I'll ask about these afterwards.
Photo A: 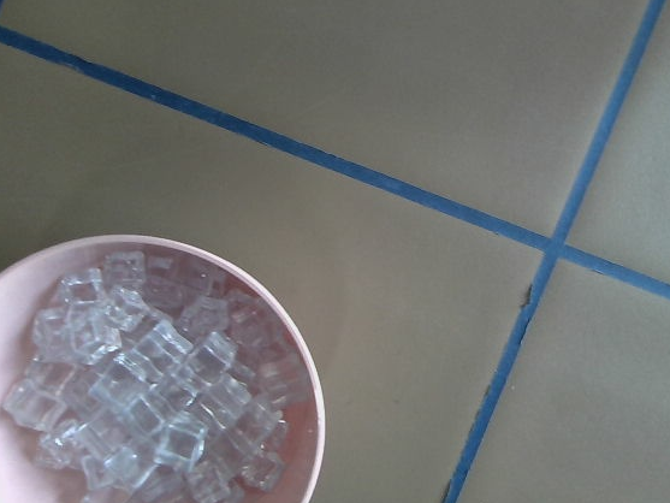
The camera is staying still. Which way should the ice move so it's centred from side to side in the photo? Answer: right
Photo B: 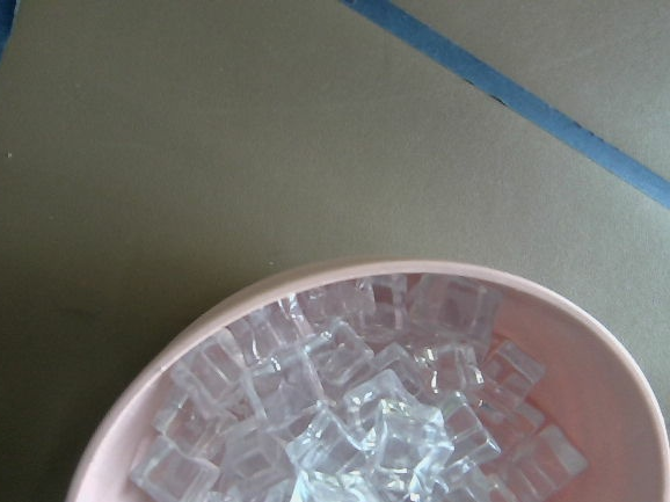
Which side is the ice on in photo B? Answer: right
